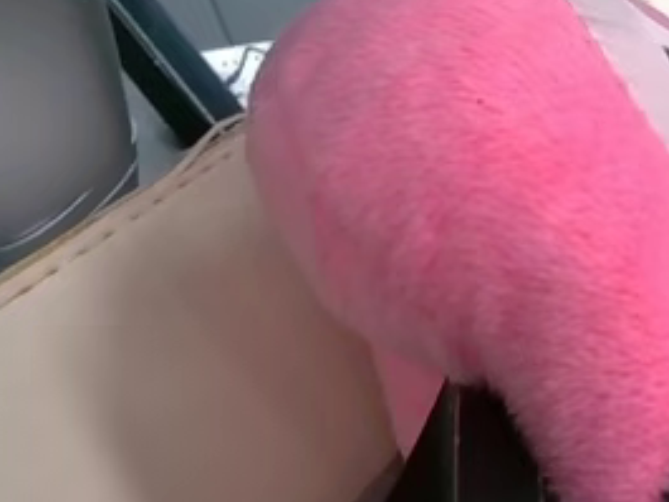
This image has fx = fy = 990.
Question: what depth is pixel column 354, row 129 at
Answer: That's 82 millimetres.

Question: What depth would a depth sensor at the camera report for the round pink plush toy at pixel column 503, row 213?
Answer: 73 millimetres.

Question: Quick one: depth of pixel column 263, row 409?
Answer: Around 99 millimetres.

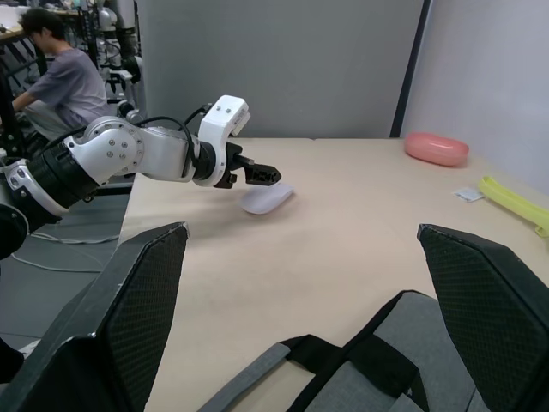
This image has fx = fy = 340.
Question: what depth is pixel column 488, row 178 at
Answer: That's 634 millimetres.

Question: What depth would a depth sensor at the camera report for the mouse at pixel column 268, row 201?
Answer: 519 millimetres.

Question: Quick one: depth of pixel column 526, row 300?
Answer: Around 62 millimetres.

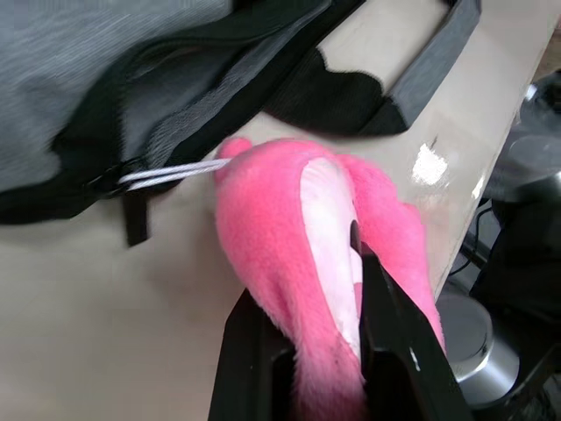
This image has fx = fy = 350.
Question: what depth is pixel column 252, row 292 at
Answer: That's 62 millimetres.

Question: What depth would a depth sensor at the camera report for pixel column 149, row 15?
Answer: 118 millimetres.

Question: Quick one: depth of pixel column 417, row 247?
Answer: Around 102 millimetres.

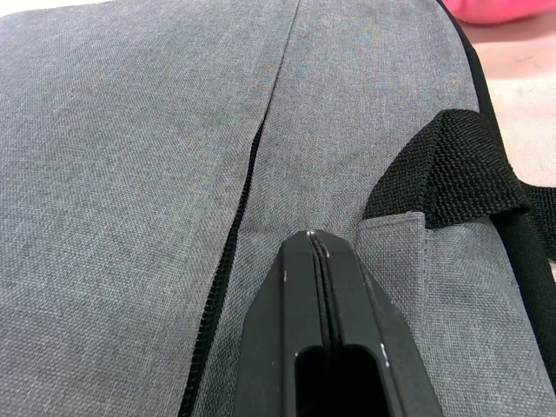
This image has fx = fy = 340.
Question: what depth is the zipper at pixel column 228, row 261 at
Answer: That's 91 millimetres.

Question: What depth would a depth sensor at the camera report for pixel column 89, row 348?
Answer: 73 millimetres.

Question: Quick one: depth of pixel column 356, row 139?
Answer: Around 122 millimetres.

